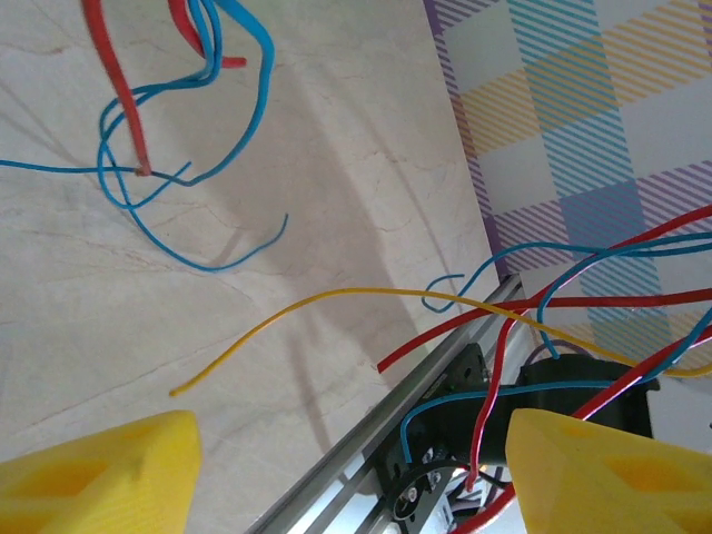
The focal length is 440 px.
| estimated depth of pixel column 81, row 443 | 0.08 m |
| estimated depth of pixel column 174, row 487 | 0.08 m |
| estimated depth of pixel column 599, row 63 | 0.51 m |
